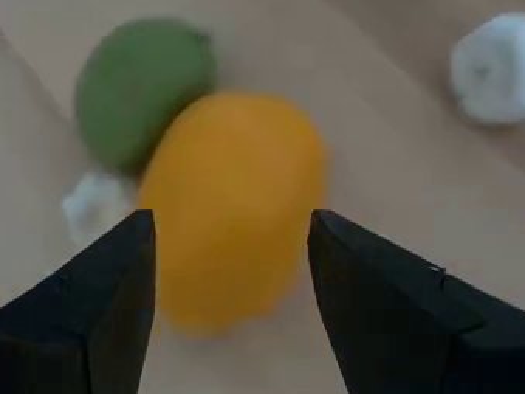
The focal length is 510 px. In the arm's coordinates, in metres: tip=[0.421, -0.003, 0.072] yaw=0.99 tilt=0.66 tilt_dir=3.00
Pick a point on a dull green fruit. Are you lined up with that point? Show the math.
Dull green fruit: pixel (140, 90)
Spot straight below the gripper: (267, 237)
Offset right in the image ≈ -0.044 m
Offset up in the image ≈ 0.050 m
Image right, in the arm's axes = (cos(yaw), sin(yaw)) = (cos(0.99), sin(0.99)) = (0.549, 0.836)
Image up, in the arm's axes = (-sin(yaw), cos(yaw)) = (-0.836, 0.549)
Move = offset right · image right + offset up · image up = -0.044 · (0.549, 0.836) + 0.050 · (-0.836, 0.549) = (-0.066, -0.009) m
Goal = tip + move = (0.421, -0.003) + (-0.066, -0.009) = (0.355, -0.012) m
Distance to move = √((-0.066)² + (-0.009)²) = 0.067 m
Lined up (within 0.02 m)? 0.067 ≥ 0.02, so no
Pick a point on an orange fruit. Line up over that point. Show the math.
Orange fruit: pixel (229, 207)
Spot straight below the gripper: (267, 237)
Offset right in the image ≈ -0.010 m
Offset up in the image ≈ 0.008 m
Image right, in the arm's axes = (cos(yaw), sin(yaw)) = (cos(0.99), sin(0.99)) = (0.549, 0.836)
Image up, in the arm's axes = (-sin(yaw), cos(yaw)) = (-0.836, 0.549)
Move = offset right · image right + offset up · image up = -0.010 · (0.549, 0.836) + 0.008 · (-0.836, 0.549) = (-0.012, -0.004) m
Goal = tip + move = (0.421, -0.003) + (-0.012, -0.004) = (0.409, -0.007) m
Distance to move = √((-0.012)² + (-0.004)²) = 0.013 m
Already lined up (within 0.02 m)? 0.013 < 0.02, so yes
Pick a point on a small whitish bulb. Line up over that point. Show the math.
Small whitish bulb: pixel (96, 199)
Spot straight below the gripper: (267, 237)
Offset right in the image ≈ -0.067 m
Offset up in the image ≈ 0.016 m
Image right, in the arm's axes = (cos(yaw), sin(yaw)) = (cos(0.99), sin(0.99)) = (0.549, 0.836)
Image up, in the arm's axes = (-sin(yaw), cos(yaw)) = (-0.836, 0.549)
Move = offset right · image right + offset up · image up = -0.067 · (0.549, 0.836) + 0.016 · (-0.836, 0.549) = (-0.050, -0.047) m
Goal = tip + move = (0.421, -0.003) + (-0.050, -0.047) = (0.371, -0.050) m
Distance to move = √((-0.050)² + (-0.047)²) = 0.069 m
Already lined up (within 0.02 m)? 0.069 ≥ 0.02, so no
